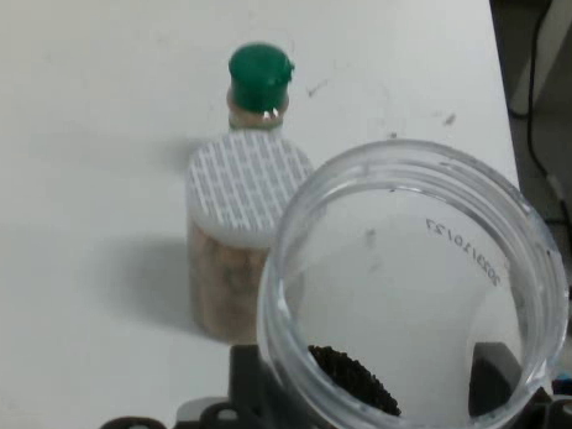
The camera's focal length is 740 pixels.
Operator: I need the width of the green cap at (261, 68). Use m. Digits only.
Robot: 0.033
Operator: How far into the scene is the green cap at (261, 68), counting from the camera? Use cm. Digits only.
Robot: 42.9
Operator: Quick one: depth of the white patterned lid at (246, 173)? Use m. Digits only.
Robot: 0.363
